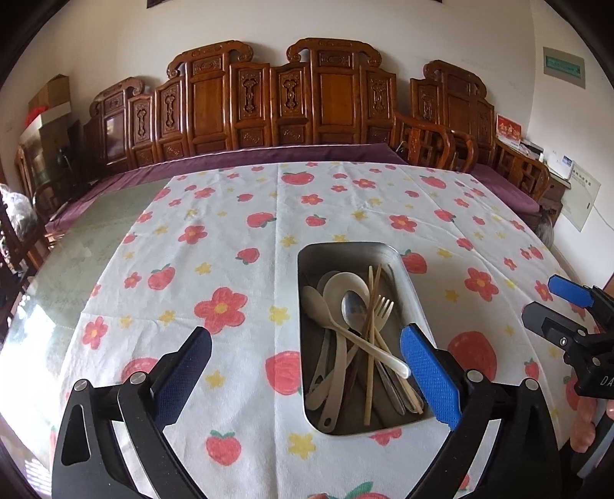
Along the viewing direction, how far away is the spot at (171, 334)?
I'd say 0.244 m.
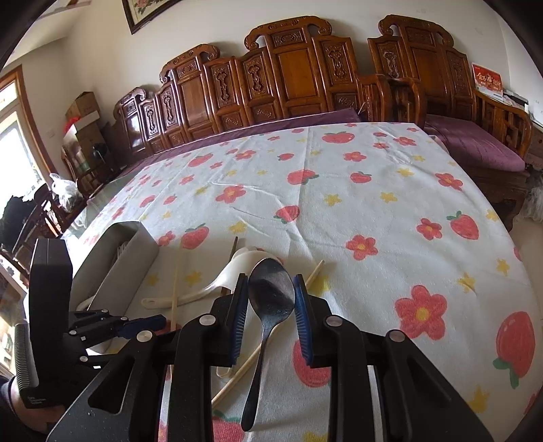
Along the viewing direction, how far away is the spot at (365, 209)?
I'd say 0.251 m.
